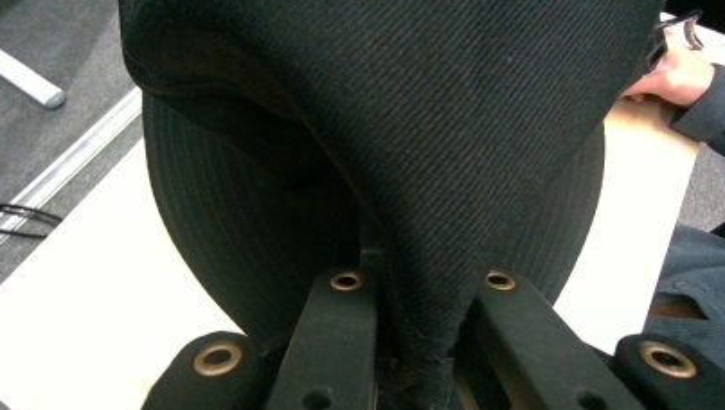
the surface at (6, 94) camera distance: 127.2cm
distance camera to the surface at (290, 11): 5.7cm
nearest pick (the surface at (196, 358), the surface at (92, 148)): The surface at (196, 358)
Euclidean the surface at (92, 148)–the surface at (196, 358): 140.6cm
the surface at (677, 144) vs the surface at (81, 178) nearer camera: The surface at (677, 144)
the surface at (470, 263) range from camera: 6.6cm
